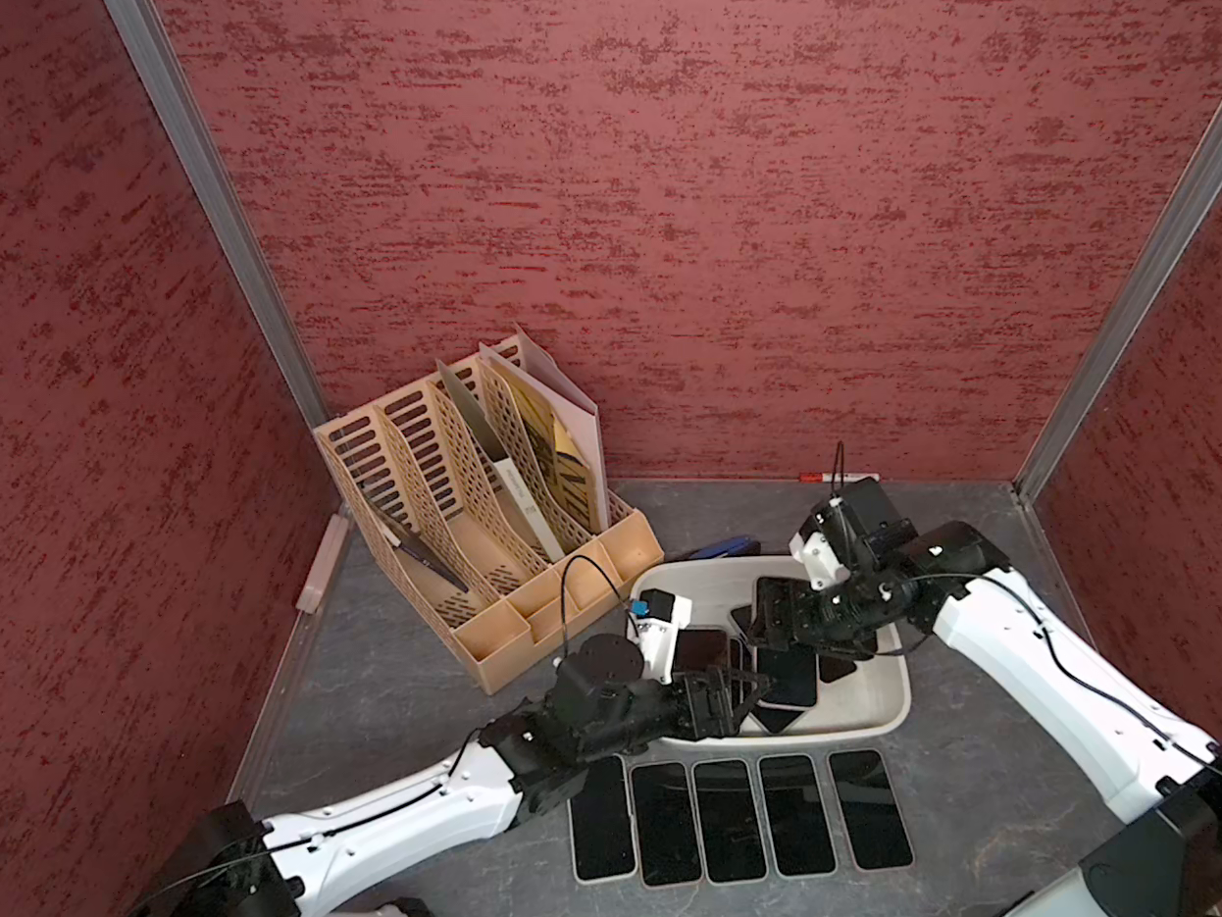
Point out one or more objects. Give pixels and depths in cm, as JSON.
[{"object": "blue pen", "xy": [740, 543], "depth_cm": 112.6}, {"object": "black notebook in organizer", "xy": [412, 541], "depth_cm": 112.5}, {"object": "gold patterned folder", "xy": [570, 448], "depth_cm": 92.8}]
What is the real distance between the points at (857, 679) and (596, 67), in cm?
81.5
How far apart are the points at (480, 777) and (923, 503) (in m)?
0.926
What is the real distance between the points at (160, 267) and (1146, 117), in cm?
114.2
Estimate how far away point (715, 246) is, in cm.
93.7
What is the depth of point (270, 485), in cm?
103.2
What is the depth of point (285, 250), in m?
0.953
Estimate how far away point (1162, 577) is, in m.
0.947
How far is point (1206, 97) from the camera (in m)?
0.812
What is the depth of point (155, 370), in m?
0.789
